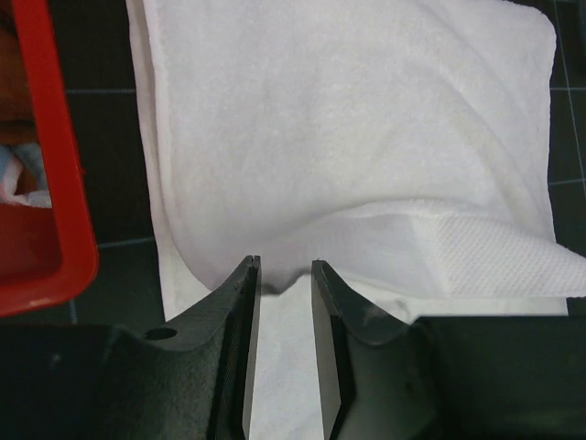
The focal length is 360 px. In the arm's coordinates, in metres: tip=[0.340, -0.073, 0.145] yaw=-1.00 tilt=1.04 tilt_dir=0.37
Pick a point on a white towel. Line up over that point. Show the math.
White towel: pixel (364, 137)
Going straight down, the gripper lands at: (233, 267)
Error right in the image ≈ 0.114 m
Error up in the image ≈ 0.112 m
Image right, in the arm's axes = (cos(yaw), sin(yaw)) = (cos(-1.00), sin(-1.00)) = (0.540, -0.841)
Image up, in the arm's axes = (-sin(yaw), cos(yaw)) = (0.841, 0.540)
Move = error right × image right + error up × image up = 0.114 × (0.540, -0.841) + 0.112 × (0.841, 0.540) = (0.156, -0.035) m
Target = tip + move = (0.340, -0.073) + (0.156, -0.035) = (0.496, -0.108) m
Length of the move = √(0.156² + (-0.035)²) = 0.160 m
Lined up already (within 0.02 m)? 0.160 ≥ 0.02, so no
